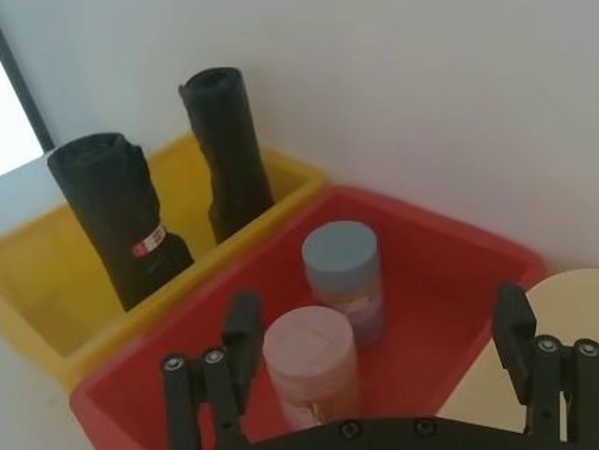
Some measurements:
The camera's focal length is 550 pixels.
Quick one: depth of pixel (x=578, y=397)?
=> 129 millimetres
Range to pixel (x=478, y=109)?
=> 319 millimetres
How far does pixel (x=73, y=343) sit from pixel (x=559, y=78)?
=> 389 millimetres
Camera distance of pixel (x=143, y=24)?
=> 536 millimetres
